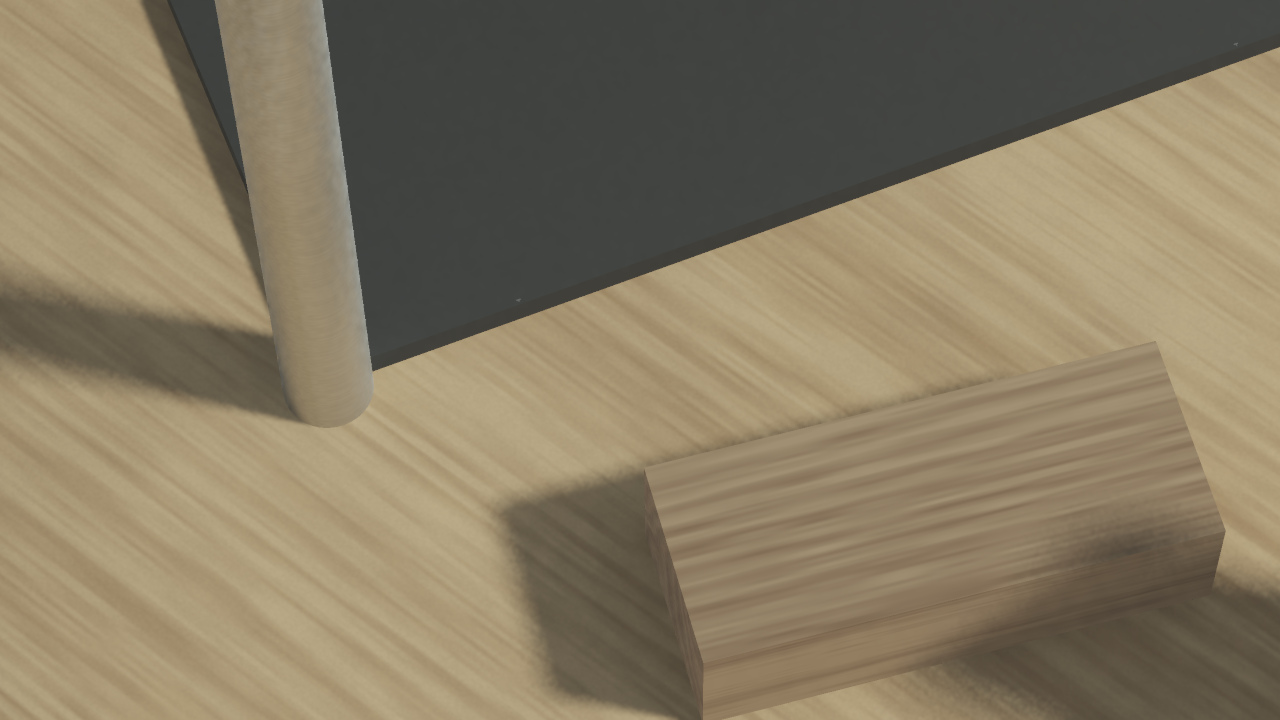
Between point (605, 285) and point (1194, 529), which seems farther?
point (605, 285)

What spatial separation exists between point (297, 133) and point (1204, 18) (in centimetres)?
21.0

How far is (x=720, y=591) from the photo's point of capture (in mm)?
792

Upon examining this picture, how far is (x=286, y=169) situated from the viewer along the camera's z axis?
2.472 feet

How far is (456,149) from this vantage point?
859mm

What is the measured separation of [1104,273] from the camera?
2.794 feet

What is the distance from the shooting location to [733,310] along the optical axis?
0.849 meters

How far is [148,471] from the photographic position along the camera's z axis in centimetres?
83.4

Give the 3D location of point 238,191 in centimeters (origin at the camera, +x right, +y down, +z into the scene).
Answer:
(-7.7, -3.2, 86.2)

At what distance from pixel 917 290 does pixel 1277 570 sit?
0.284 ft

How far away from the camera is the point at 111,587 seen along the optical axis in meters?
0.823

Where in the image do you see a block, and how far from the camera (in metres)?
(931,531), 0.797 metres

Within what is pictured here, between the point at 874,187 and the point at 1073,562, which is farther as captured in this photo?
the point at 874,187

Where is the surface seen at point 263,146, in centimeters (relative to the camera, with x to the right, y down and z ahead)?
(-6.2, -3.5, 74.8)

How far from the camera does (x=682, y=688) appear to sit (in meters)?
0.813

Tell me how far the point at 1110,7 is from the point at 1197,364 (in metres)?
0.076

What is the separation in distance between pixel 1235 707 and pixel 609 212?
0.150 metres
